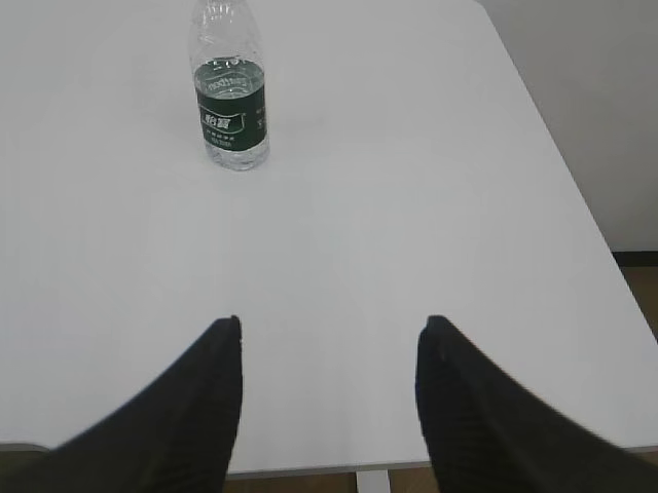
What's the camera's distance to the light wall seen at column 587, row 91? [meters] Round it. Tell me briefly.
The light wall seen at column 587, row 91 sits about 0.85 m away.
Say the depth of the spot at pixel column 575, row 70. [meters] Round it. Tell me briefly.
It's about 0.82 m away.
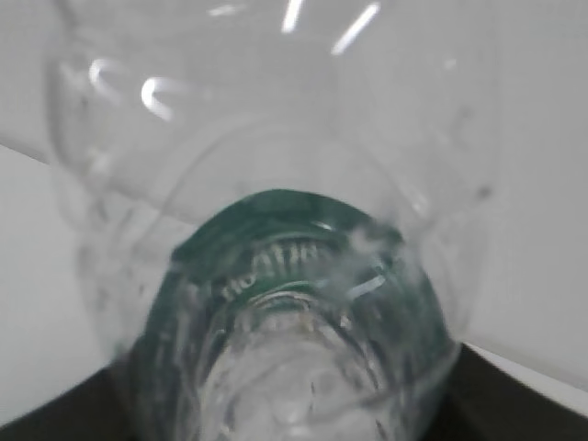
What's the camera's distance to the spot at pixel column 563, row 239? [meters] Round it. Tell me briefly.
The spot at pixel column 563, row 239 sits about 0.40 m away.
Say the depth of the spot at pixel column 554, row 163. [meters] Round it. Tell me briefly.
It's about 0.37 m away.
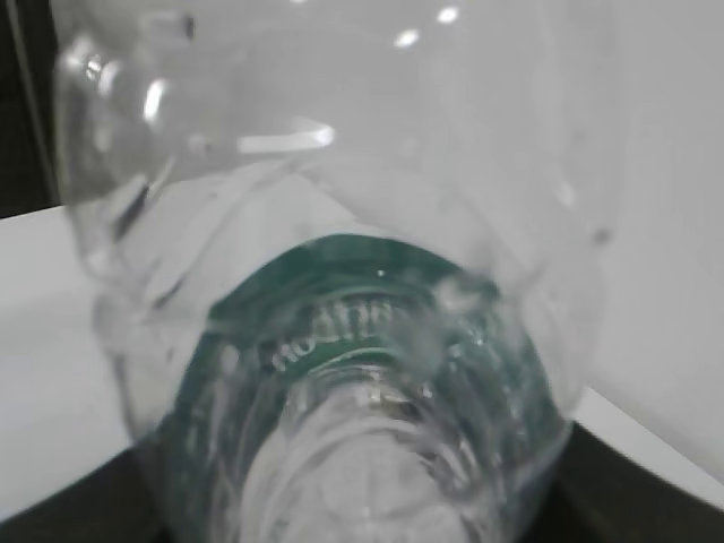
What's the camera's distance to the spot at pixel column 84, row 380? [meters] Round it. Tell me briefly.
The spot at pixel column 84, row 380 sits about 0.47 m away.
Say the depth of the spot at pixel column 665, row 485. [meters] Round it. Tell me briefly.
It's about 0.07 m away.
